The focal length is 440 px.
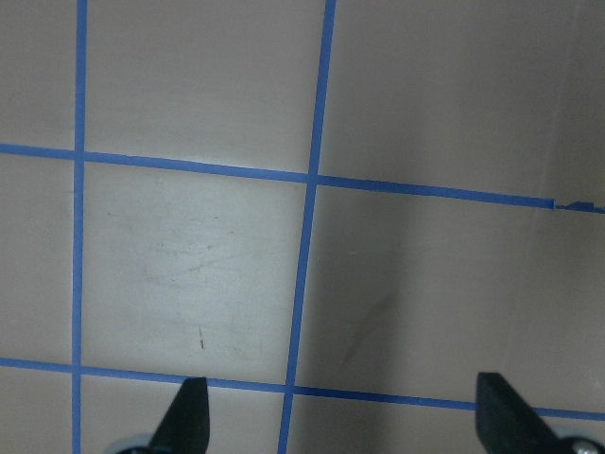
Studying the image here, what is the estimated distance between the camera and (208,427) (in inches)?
5.80

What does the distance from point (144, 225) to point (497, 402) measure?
40.5 cm

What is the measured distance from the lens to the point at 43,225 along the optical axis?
461 mm

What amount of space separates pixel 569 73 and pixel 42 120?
1.734ft

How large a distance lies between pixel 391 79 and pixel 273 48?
0.120 m

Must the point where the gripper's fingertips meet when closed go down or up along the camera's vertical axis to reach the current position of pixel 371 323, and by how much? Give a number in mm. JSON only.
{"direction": "down", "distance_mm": 46}

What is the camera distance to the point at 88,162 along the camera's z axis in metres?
0.448

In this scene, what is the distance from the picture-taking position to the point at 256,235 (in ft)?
1.518

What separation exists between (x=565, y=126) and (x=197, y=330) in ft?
1.448

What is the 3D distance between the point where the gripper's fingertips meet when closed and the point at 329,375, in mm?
351

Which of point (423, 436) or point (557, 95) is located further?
point (423, 436)

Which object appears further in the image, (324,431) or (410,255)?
(324,431)

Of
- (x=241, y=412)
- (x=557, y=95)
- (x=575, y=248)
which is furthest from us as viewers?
(x=241, y=412)

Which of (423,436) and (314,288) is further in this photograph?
(423,436)

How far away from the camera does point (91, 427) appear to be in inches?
19.91

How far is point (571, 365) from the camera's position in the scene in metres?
0.493

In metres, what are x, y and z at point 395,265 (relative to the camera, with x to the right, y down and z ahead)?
(0.097, 0.039, 0.469)

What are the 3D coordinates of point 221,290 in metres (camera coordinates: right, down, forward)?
(-0.090, 0.067, 0.475)

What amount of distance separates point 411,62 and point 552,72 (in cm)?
14.0

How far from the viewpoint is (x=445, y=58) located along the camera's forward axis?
16.92 inches

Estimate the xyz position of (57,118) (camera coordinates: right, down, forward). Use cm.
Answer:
(-24.9, -11.1, 44.0)

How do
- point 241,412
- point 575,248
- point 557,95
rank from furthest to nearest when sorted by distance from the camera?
point 241,412
point 575,248
point 557,95

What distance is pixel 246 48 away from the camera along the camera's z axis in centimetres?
42.8

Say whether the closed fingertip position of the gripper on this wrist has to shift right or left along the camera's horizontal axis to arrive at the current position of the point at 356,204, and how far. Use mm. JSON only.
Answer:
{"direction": "right", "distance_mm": 42}

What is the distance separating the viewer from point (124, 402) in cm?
50.0

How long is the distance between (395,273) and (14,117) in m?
0.422

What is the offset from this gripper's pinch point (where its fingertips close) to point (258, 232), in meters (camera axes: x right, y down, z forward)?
(-0.061, -0.054, 0.302)
